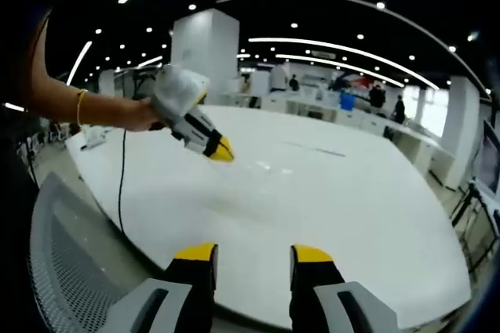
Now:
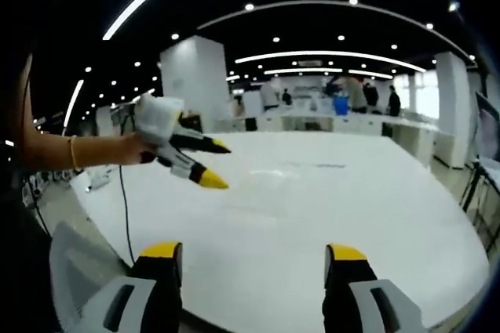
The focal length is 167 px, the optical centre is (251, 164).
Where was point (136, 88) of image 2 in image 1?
[143, 54]
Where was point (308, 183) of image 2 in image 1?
[303, 167]
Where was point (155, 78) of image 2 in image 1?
[164, 46]
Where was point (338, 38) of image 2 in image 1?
[357, 36]
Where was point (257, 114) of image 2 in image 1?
[262, 94]
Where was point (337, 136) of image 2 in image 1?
[338, 128]
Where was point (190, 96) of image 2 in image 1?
[197, 67]
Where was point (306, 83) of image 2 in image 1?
[316, 73]
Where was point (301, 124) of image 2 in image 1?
[304, 110]
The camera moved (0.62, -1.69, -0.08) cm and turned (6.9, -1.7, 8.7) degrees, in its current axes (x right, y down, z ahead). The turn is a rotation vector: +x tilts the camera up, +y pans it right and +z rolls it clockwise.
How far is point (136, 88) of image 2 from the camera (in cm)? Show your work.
Same point in image 1: (143, 54)
Lens distortion: too large to triangulate
Depth by eye: about 351.8 cm
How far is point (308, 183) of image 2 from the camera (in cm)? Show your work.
Same point in image 1: (303, 167)
Lens distortion: small
Corrected for the turn = (303, 167) rotated by (-6.9, 1.7, -8.7) degrees = (310, 179)
Disparity in y = 179 - 183 = -4 px, too small to triangulate
Depth by eye: about 48.3 cm
